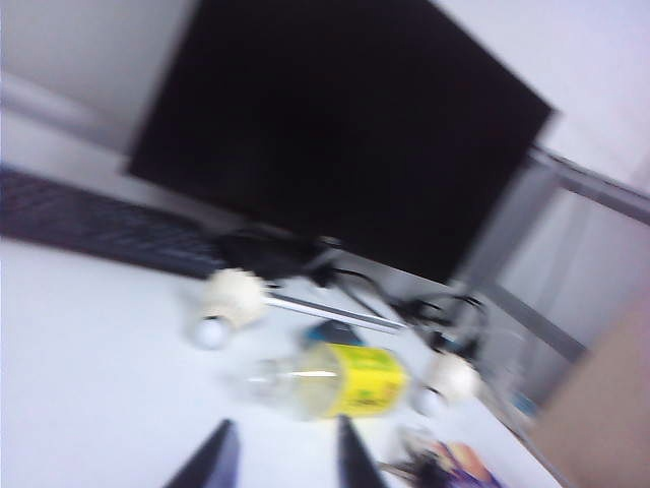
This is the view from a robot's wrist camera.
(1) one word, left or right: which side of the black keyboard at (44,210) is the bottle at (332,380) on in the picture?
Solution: right
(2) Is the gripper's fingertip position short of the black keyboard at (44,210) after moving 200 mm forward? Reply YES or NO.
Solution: YES.
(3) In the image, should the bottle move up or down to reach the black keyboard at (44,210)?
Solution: up
